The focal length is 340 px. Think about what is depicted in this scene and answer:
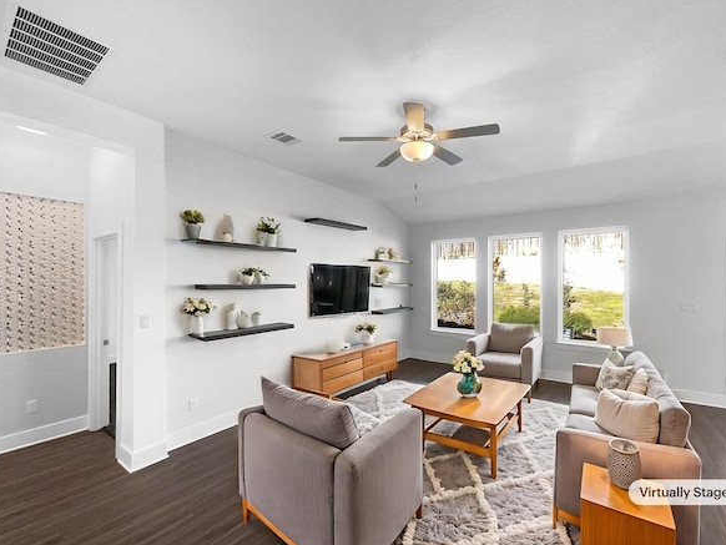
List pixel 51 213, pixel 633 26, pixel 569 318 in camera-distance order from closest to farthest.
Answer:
1. pixel 633 26
2. pixel 51 213
3. pixel 569 318

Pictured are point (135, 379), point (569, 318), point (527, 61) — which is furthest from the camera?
point (569, 318)

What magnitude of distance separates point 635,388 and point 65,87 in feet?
15.9

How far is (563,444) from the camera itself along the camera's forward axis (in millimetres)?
2059

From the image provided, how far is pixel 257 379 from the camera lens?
13.0 ft

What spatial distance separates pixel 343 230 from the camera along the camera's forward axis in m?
5.20

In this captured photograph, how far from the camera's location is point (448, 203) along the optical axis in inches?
223

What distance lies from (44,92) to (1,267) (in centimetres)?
174

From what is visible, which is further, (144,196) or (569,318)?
(569,318)

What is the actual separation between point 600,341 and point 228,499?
3.88 m

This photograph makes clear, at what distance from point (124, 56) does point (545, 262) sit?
5.51 m

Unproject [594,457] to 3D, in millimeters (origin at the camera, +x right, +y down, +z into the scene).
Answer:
(1359, 1084, 1953)

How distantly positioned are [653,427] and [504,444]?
4.64 feet

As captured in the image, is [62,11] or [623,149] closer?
[62,11]

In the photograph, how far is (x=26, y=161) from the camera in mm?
3335

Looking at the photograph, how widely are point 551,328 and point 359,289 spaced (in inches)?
121

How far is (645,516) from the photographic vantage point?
1.50 m

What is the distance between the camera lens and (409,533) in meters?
2.04

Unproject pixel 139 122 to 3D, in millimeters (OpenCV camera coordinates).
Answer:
(-1860, -1245, 2927)

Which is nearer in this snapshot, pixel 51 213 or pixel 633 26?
pixel 633 26

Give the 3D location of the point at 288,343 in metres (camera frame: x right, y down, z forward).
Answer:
(-0.93, 0.90, 4.34)

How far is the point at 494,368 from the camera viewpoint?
4498 millimetres

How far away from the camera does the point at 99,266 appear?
12.1ft
